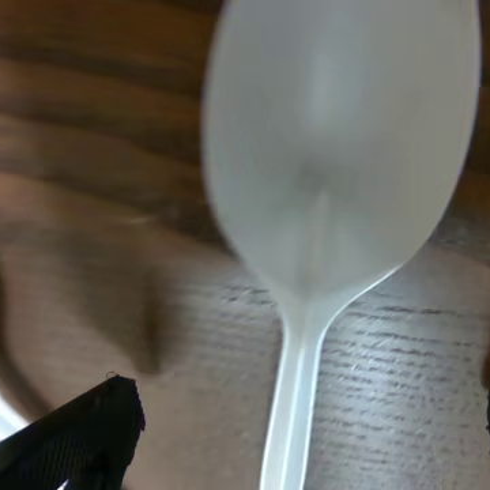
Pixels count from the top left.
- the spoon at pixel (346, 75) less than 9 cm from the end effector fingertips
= yep
